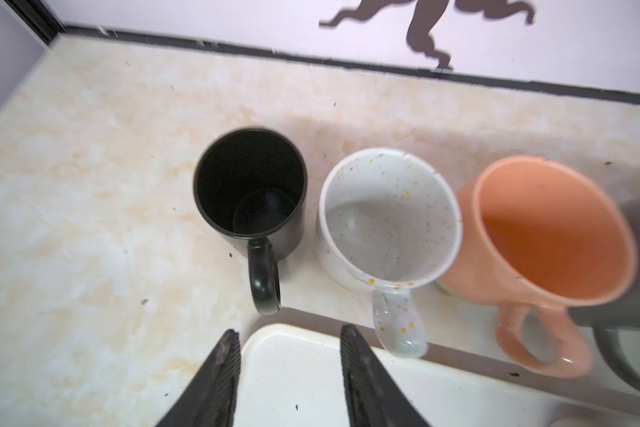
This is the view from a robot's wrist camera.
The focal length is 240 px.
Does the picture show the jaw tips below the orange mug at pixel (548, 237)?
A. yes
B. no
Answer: A
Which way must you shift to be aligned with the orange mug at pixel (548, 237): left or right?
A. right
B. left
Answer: A
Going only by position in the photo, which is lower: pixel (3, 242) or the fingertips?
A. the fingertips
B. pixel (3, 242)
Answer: A
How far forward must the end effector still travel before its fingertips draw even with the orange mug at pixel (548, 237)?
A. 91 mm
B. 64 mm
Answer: A
